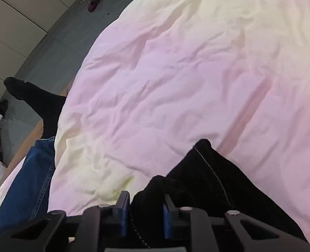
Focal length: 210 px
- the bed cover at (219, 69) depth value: 0.340 m
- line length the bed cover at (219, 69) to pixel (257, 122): 0.113 m
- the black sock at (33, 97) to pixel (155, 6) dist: 0.368 m
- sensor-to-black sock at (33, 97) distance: 0.473 m
